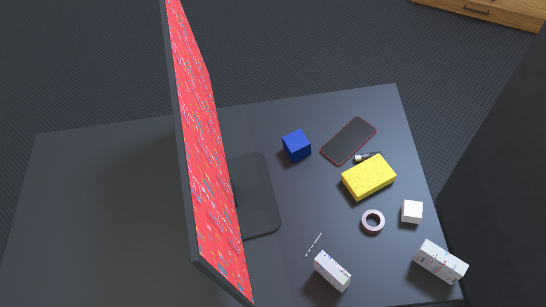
[request] Quick one: depth of the phone at (348, 141)?
[reply] The distance from the camera to the phone at (348, 141) is 97.8 centimetres.
[request] Taking 60 centimetres as the threshold, is the block at (412, 211) beyond it from the camera?
[reply] yes
[request] More than 60 centimetres between the camera and the sponge at (368, 177)?
[reply] yes
[request] Of the monitor at (211, 169) and the surface at (28, 158), which one is farther from the camera?
[reply] For the surface at (28, 158) versus the monitor at (211, 169), the deeper object is the surface at (28, 158).
